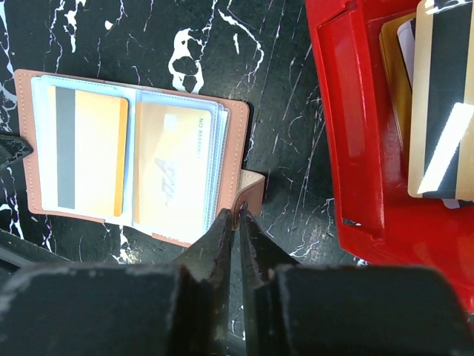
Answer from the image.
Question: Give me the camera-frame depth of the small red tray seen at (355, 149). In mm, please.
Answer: Estimated at 125 mm.

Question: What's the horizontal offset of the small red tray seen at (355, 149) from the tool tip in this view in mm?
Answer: I'd say 52 mm to the right.

